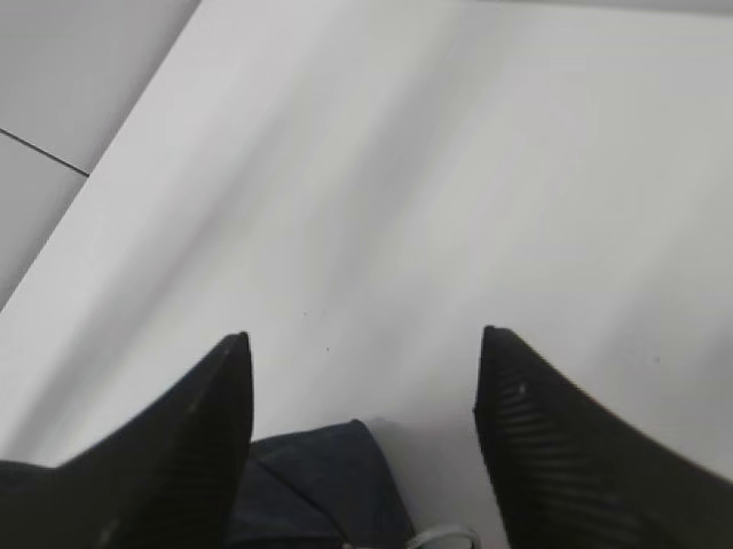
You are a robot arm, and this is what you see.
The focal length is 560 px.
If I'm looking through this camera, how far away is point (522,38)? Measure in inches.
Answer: Roughly 12.5 inches.
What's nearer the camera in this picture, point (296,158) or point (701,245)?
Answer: Point (701,245).
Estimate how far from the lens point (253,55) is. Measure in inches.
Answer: Roughly 21.9 inches.
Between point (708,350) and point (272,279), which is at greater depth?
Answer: Point (272,279).
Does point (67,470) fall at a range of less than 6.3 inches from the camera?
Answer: Yep.
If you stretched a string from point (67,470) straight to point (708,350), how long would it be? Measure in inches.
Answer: Roughly 7.7 inches.
